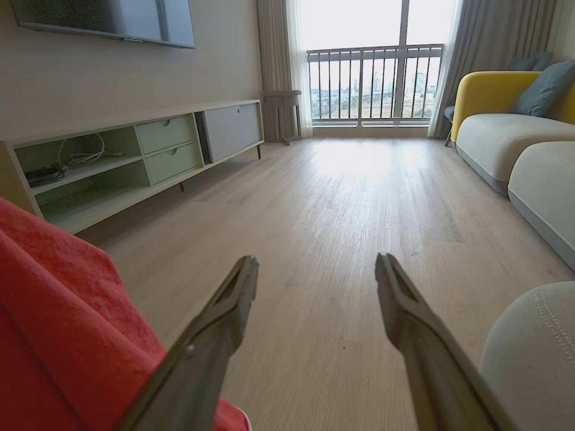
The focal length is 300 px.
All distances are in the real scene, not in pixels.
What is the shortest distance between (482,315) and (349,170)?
1579 mm

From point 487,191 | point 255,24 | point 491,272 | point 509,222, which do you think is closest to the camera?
point 491,272

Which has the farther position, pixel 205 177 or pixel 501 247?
pixel 205 177

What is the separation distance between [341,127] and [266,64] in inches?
44.32

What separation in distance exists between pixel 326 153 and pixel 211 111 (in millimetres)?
1255

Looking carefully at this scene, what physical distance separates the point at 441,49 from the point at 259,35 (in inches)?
80.19

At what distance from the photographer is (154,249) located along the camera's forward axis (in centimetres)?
133.4

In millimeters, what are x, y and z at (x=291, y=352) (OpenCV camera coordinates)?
(11, 351, 756)

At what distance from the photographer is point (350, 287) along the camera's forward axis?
967mm

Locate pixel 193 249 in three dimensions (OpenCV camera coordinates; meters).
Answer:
(-0.397, 0.145, 1.302)

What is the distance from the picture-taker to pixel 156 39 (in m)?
1.828

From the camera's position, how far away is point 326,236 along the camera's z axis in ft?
4.292

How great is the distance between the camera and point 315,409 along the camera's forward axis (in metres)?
0.612

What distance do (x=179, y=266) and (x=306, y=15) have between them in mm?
3388

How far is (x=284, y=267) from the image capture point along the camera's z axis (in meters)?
1.114

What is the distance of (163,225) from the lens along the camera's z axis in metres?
1.558

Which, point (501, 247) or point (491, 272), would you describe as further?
point (501, 247)

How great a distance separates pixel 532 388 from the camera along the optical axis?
0.316 metres

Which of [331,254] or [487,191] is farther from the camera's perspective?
[487,191]

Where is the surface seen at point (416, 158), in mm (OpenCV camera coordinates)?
(1084, -475, 2386)

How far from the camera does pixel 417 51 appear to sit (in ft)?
10.476

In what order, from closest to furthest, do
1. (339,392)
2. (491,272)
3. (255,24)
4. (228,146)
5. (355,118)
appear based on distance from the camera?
(339,392) < (491,272) < (228,146) < (255,24) < (355,118)

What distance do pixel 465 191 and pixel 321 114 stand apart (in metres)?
2.503
